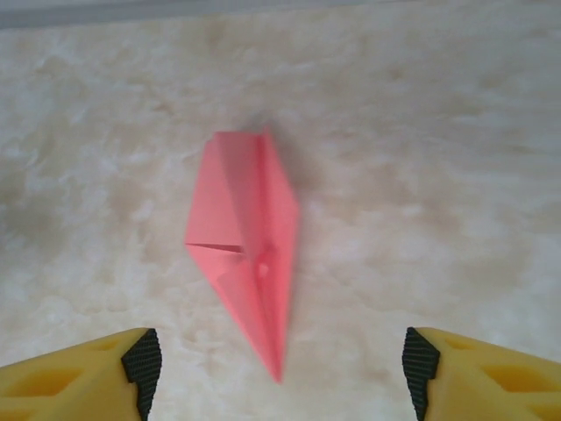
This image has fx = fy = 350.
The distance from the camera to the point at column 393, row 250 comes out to 28 centimeters.
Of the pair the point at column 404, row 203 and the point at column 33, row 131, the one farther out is the point at column 33, row 131.
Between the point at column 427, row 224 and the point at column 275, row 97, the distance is 18 centimeters.
